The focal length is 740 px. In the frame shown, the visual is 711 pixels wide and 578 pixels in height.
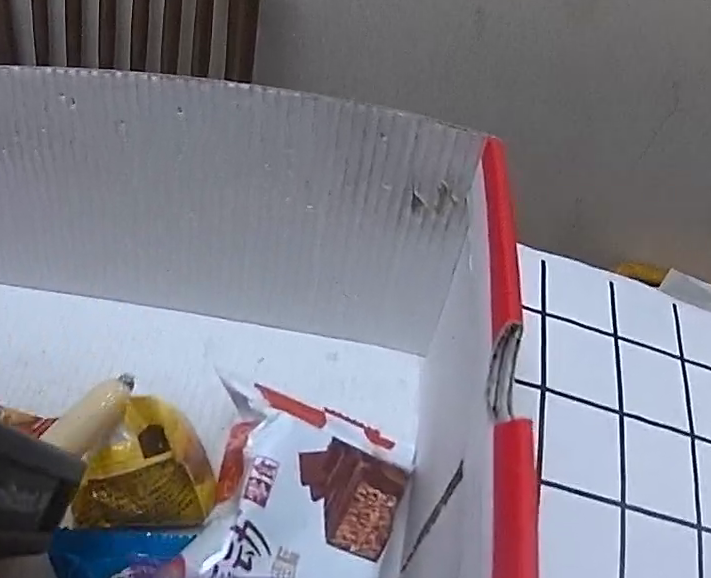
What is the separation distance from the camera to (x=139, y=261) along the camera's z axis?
11.26 inches

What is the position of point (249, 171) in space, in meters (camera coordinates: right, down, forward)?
(-0.035, -0.041, 0.257)

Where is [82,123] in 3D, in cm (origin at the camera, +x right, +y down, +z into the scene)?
(-9.3, -6.1, 24.7)

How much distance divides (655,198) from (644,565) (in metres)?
0.941

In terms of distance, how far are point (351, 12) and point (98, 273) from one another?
0.777m

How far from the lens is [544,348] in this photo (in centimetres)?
32.9

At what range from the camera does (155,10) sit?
37.50 inches

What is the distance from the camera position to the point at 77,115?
9.62 inches

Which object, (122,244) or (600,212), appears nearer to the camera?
(122,244)

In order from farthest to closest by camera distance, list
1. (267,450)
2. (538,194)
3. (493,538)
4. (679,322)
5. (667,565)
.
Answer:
(538,194) → (679,322) → (667,565) → (267,450) → (493,538)

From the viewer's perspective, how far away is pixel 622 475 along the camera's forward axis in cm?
28.7

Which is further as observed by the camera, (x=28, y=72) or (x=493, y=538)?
(x=28, y=72)

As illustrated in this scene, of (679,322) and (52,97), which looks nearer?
(52,97)

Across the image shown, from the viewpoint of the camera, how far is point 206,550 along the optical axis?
0.189 m

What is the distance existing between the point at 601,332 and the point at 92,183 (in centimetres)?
23.6

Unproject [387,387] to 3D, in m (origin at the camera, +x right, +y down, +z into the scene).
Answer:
(0.013, 0.038, 0.293)

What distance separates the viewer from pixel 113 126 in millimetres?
247

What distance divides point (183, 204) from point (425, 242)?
0.088 meters

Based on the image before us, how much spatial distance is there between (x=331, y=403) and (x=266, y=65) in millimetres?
840

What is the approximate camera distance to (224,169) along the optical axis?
0.841 ft

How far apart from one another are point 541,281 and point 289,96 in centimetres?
17.7

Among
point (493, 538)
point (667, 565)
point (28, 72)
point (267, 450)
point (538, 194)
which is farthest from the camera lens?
point (538, 194)

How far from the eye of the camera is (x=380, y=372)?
0.298 metres
